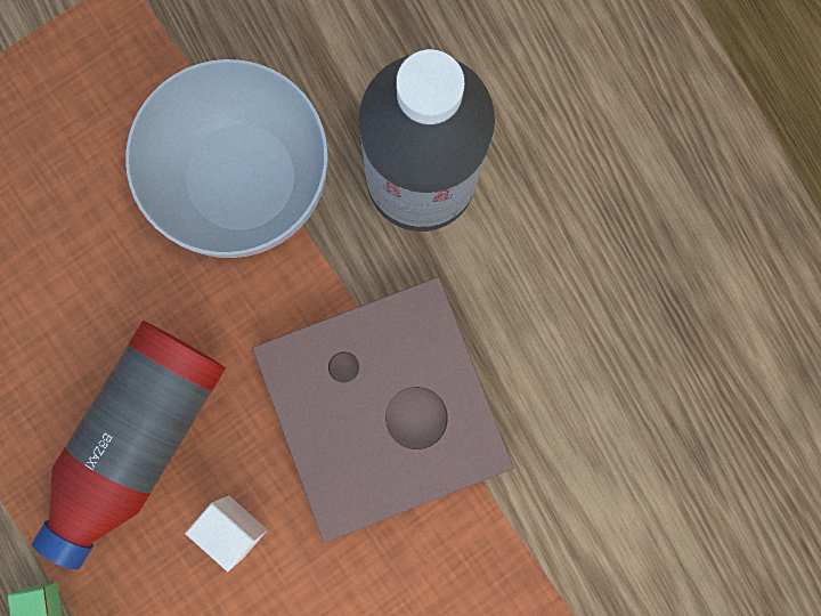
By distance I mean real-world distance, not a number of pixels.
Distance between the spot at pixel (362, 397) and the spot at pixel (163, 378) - 111 millimetres
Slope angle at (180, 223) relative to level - 54 degrees
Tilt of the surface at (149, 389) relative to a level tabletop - 6 degrees
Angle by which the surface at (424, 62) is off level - 0 degrees
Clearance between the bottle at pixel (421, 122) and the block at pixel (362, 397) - 32 millimetres
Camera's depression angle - 83 degrees
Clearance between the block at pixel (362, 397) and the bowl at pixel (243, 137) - 49 millimetres
